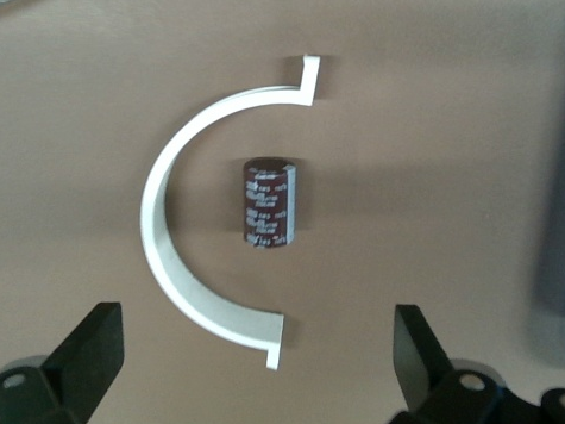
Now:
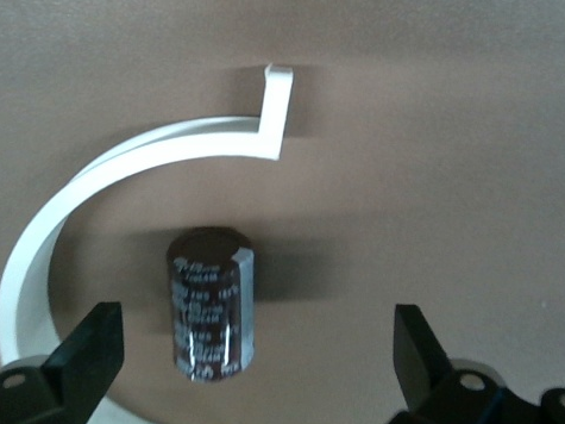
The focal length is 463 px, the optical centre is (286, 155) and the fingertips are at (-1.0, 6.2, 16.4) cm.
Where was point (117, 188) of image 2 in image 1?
[211, 131]
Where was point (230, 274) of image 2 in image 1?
[282, 175]
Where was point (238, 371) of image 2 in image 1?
[285, 243]
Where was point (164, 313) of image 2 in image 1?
[237, 214]
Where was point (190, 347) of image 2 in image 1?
[257, 224]
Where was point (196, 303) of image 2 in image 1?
[262, 193]
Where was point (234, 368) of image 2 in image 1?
[283, 241]
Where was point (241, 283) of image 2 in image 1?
[288, 184]
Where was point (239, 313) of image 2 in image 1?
[286, 204]
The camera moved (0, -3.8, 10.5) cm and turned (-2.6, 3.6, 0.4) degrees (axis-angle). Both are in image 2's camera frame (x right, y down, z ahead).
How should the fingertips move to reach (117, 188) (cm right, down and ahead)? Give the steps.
Match in image 1: (211, 131)
Lens distortion: small
With the camera's turn undone = (211, 131) rotated by (2.6, -3.6, -0.4) degrees = (180, 110)
Disparity in y = 110 - 188 = -78 px
Pixels from centre = 110 - 155 = -45 px
Depth = (focal length × move down - pixels from centre × move ahead) / disparity = (463 × (-3.8) - (-45) × 10.5) / (-78) = (-1759.4 - (-472.5)) / (-78) = -1286.9 / (-78) = 16.5 cm
Right of the camera = (x - centre x) × depth / focal length = (117 - 286) × 16.5 / 463 = -6.0 cm
Down from the camera = (y - centre y) × depth / focal length = (188 - 155) × 16.5 / 463 = 1.2 cm
Offset = (right, down, depth) - fingertips = (-6.0, 1.2, 16.5) - (-1.0, 6.2, 16.4) = (-5.0, -5.0, 0.1) cm
Between the fingers? no
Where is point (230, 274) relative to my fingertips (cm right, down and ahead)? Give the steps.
Match in image 1: (282, 175)
Lens distortion: small
With the camera's turn undone = (282, 175) rotated by (2.6, -3.6, -0.4) degrees = (253, 154)
Disparity in y = 154 - 274 = -120 px
Pixels from centre = 154 - 155 = -1 px
Depth = (focal length × move down - pixels from centre × move ahead) / disparity = (463 × (-3.8) - (-1) × 10.5) / (-120) = (-1759.4 - (-10.5)) / (-120) = -1748.9 / (-120) = 14.6 cm
Right of the camera = (x - centre x) × depth / focal length = (230 - 286) × 14.6 / 463 = -1.8 cm
Down from the camera = (y - centre y) × depth / focal length = (274 - 155) × 14.6 / 463 = 3.8 cm
Offset = (right, down, depth) - fingertips = (-1.8, 3.8, 14.6) - (-1.0, 6.2, 16.4) = (-0.8, -2.4, -1.8) cm
Between the fingers? no
